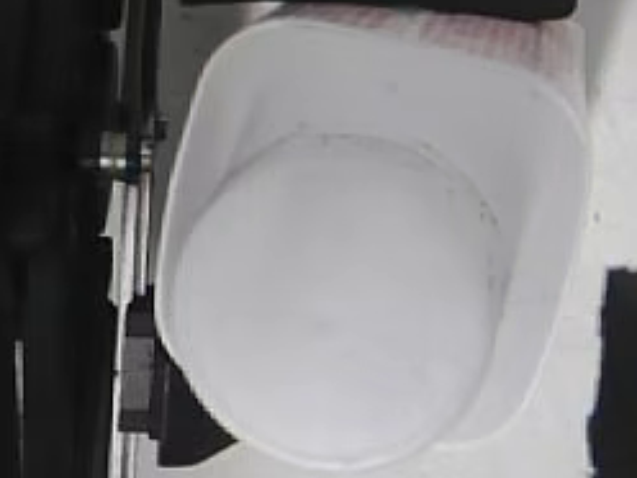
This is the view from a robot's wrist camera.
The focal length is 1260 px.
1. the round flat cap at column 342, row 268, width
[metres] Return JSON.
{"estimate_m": 0.039}
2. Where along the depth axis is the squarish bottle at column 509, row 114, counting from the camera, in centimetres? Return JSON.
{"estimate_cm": 16.7}
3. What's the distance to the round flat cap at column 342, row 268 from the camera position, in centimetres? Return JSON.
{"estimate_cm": 14.6}
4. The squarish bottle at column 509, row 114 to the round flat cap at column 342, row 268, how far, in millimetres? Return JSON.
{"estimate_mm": 35}
